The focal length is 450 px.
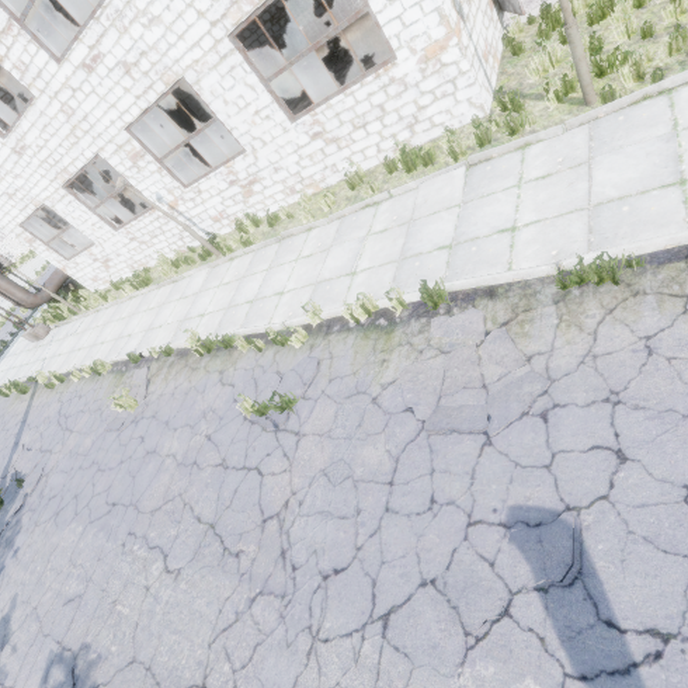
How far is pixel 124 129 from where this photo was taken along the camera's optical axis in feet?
39.4

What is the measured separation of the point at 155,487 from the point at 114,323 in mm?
9531

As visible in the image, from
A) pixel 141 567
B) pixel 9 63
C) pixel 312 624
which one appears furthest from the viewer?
pixel 9 63

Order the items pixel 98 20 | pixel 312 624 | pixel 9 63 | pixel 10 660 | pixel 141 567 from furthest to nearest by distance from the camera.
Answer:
pixel 9 63 → pixel 98 20 → pixel 10 660 → pixel 141 567 → pixel 312 624

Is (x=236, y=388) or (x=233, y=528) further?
(x=236, y=388)

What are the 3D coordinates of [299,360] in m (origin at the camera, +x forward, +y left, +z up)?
(8.08, 0.81, -0.29)

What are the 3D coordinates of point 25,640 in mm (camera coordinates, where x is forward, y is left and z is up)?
(7981, 5856, -5460)

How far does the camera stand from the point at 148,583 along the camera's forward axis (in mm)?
6983

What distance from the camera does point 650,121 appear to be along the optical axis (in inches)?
256

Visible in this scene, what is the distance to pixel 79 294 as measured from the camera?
20258mm

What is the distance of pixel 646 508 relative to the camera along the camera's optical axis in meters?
3.92

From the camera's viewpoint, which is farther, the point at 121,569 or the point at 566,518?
the point at 121,569

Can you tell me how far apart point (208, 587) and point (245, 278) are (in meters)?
7.39

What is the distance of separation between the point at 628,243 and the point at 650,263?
44cm

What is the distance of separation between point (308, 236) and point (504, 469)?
7.58 metres

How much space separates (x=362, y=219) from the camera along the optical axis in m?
9.69

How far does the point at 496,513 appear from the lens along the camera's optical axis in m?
4.60

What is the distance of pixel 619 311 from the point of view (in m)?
5.12

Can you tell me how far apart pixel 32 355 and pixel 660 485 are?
24.0m

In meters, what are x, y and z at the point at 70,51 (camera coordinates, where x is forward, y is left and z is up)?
(10.43, 6.44, 6.88)

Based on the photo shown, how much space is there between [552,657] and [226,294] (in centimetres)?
1003

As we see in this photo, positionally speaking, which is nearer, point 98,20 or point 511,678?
point 511,678

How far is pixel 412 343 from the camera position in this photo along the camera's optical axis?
21.9ft
